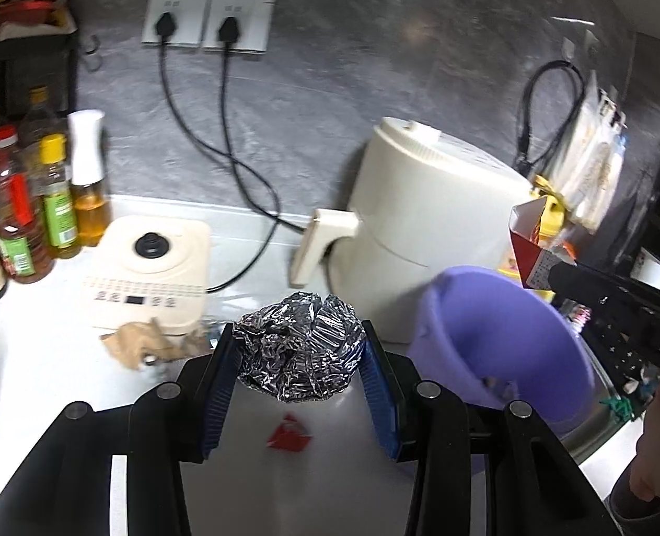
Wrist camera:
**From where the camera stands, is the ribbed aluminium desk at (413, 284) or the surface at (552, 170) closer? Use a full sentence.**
I can't tell, because I don't see any ribbed aluminium desk.

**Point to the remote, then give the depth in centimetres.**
I don't see the remote anywhere in the frame.

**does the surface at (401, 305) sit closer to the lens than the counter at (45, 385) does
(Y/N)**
N

